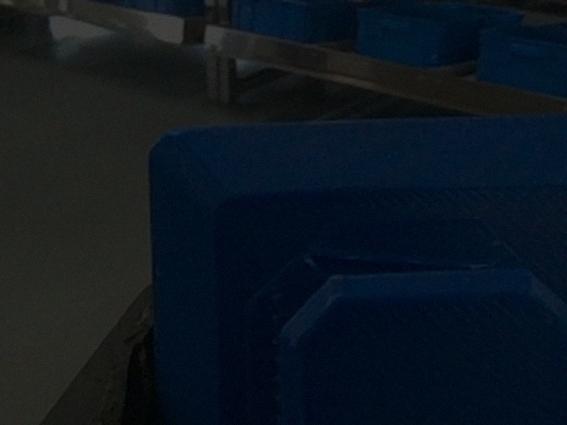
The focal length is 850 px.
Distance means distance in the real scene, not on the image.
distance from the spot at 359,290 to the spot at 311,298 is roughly 4 mm
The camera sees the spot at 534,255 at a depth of 76 mm.
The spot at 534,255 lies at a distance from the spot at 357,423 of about 22 mm.
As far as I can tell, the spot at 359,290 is 70 mm from the camera.
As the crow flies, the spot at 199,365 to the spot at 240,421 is 6 mm.
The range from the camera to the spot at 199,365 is 77 mm.
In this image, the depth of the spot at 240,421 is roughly 76 mm.
